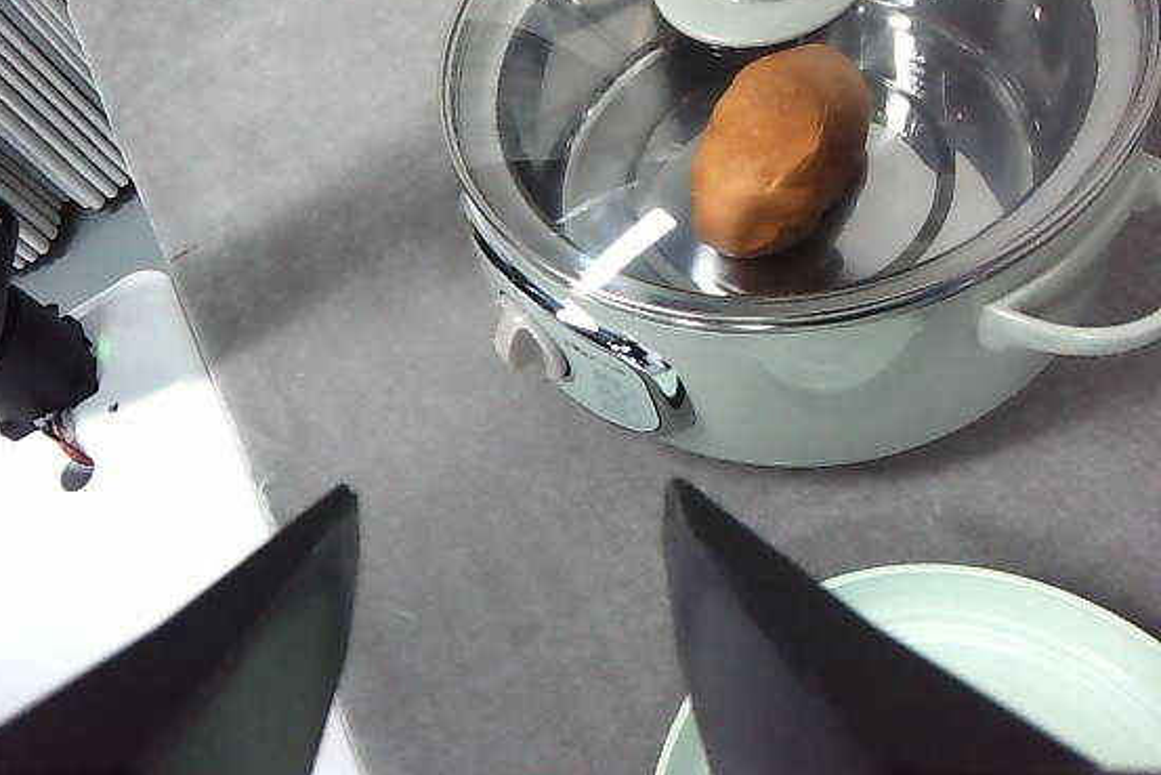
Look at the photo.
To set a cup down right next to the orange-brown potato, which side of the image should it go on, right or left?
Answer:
right
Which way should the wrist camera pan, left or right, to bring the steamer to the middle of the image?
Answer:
right
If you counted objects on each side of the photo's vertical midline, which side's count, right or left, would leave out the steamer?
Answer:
left
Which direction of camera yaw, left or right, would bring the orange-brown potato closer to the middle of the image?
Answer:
right
